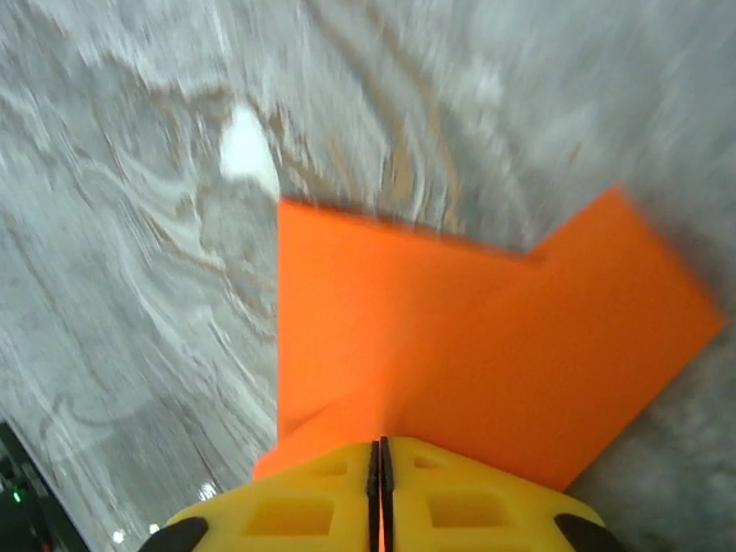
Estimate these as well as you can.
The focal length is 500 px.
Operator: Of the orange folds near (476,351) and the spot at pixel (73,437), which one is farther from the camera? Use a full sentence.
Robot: Between the spot at pixel (73,437) and the orange folds near (476,351), the greater distance from the camera belongs to the spot at pixel (73,437).
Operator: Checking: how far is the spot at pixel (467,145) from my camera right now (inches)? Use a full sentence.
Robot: The camera sees the spot at pixel (467,145) at a depth of 2.8 in.
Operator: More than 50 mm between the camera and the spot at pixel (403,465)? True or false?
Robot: true
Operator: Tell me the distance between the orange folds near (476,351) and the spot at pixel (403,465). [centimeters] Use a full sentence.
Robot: The Euclidean distance from the orange folds near (476,351) to the spot at pixel (403,465) measures 2.2 cm.
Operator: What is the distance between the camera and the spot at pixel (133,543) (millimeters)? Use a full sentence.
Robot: In camera coordinates, the spot at pixel (133,543) has a depth of 262 mm.
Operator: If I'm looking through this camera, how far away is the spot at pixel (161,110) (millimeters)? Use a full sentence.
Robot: From the lens, the spot at pixel (161,110) is about 126 mm away.
